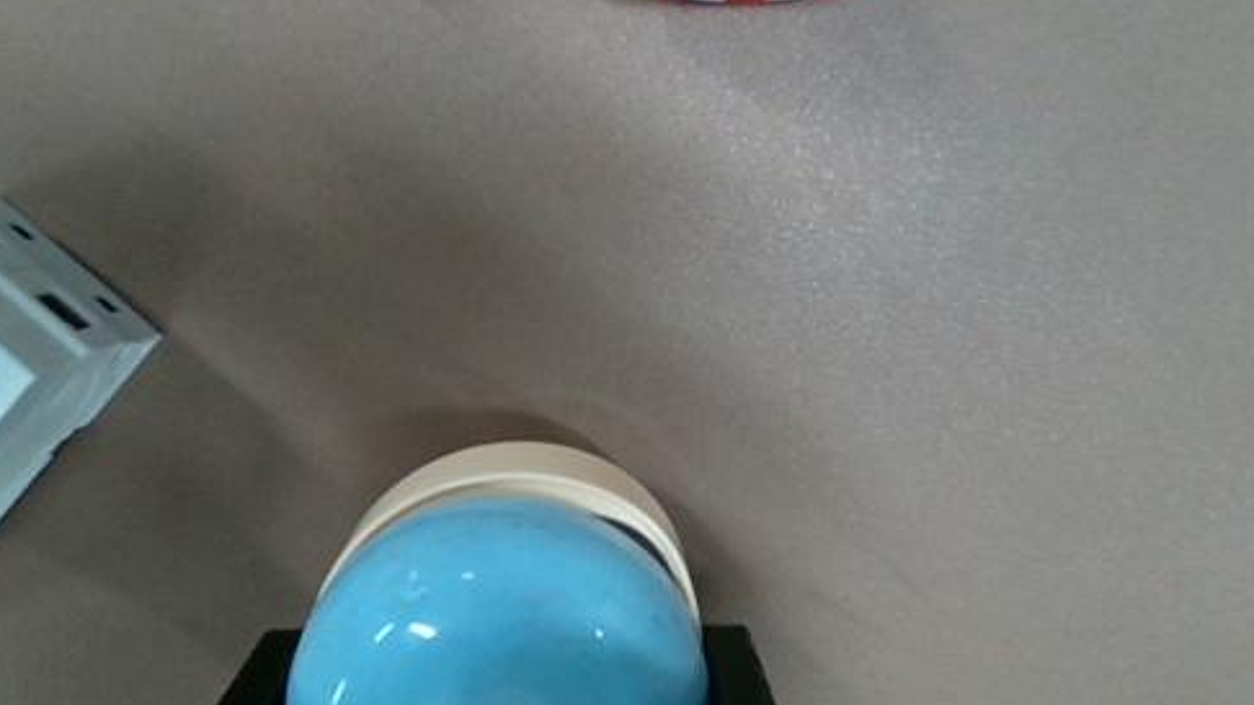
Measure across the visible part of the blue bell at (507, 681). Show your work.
Real size: about 5.5 cm
Edges: (287, 681), (708, 681)
Apparent size = 708 - 287 = 421 px
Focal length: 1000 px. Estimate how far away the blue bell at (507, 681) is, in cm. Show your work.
Depth = focal length * real size / apparent size = 1000 * 5.5 / 421 = 13.1 cm
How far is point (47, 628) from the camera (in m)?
0.170
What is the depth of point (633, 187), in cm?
16.0
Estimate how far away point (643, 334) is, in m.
0.163
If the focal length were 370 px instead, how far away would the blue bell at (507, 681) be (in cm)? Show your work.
Depth = focal length * real size / apparent size = 370 * 5.5 / 421 = 4.8 cm
